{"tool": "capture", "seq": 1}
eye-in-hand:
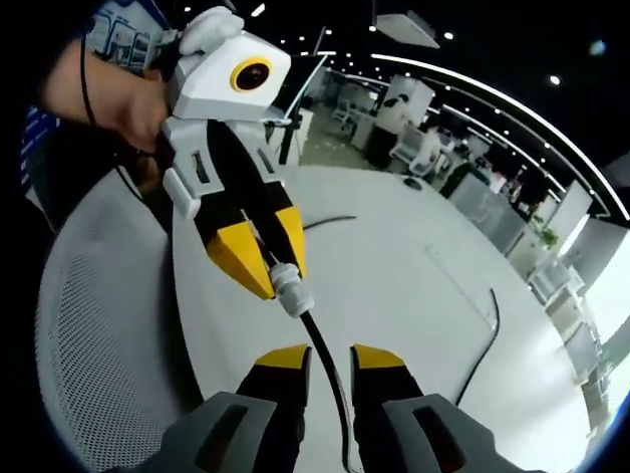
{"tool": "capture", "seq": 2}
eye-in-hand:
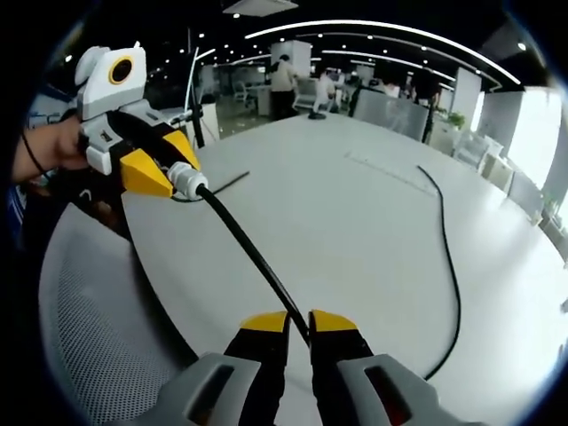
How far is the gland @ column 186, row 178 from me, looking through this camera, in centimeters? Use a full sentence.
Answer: The distance from the camera to the gland @ column 186, row 178 is 10.6 cm.
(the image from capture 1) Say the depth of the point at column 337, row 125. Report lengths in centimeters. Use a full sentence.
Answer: From where the picture was taken, the point at column 337, row 125 is about 425.5 cm away.
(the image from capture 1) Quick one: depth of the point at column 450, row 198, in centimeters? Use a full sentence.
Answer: In camera coordinates, the point at column 450, row 198 has a depth of 98.6 cm.
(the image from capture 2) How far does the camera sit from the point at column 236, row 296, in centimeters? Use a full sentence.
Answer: The point at column 236, row 296 is at a depth of 22.3 cm.
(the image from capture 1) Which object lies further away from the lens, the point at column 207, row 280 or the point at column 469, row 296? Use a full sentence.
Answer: Between the point at column 207, row 280 and the point at column 469, row 296, the more distant from the lens is the point at column 469, row 296.
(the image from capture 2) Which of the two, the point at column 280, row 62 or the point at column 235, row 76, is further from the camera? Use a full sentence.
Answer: Out of the point at column 280, row 62 and the point at column 235, row 76, the one further from the camera is the point at column 235, row 76.
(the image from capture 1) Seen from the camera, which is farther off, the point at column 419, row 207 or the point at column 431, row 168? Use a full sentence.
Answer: Between the point at column 419, row 207 and the point at column 431, row 168, the object deeper in the scene is the point at column 431, row 168.
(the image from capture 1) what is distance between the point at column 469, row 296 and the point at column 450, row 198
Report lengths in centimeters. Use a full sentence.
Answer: The Euclidean distance from the point at column 469, row 296 to the point at column 450, row 198 measures 75.1 cm.
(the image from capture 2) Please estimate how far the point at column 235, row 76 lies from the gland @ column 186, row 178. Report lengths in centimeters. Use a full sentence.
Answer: Going straight from the point at column 235, row 76 to the gland @ column 186, row 178 covers 571.2 cm.
